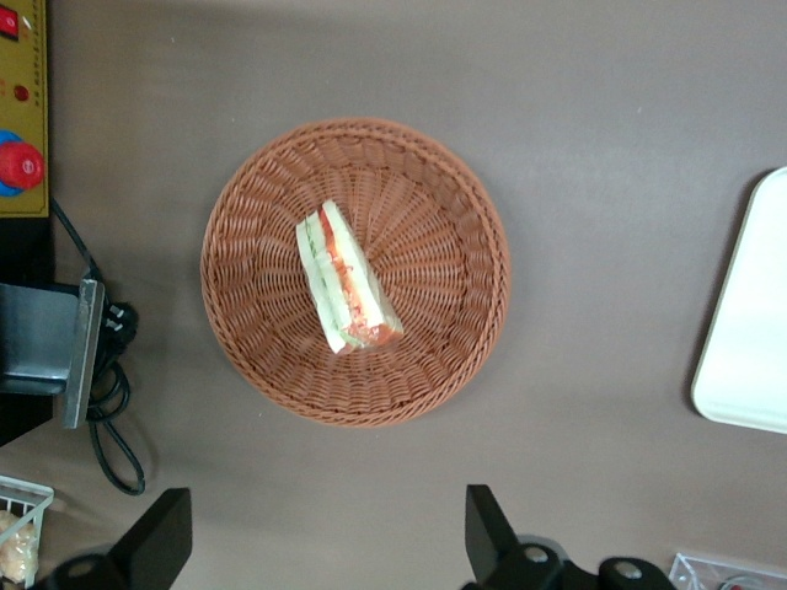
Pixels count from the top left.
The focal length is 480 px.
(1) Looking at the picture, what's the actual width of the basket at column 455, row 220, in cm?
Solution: 29.1 cm
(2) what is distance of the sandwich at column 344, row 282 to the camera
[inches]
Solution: 15.9 in
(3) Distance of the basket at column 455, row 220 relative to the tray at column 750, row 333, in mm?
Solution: 328 mm
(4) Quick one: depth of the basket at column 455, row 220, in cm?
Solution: 47.1 cm
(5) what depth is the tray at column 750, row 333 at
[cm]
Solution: 48.9 cm
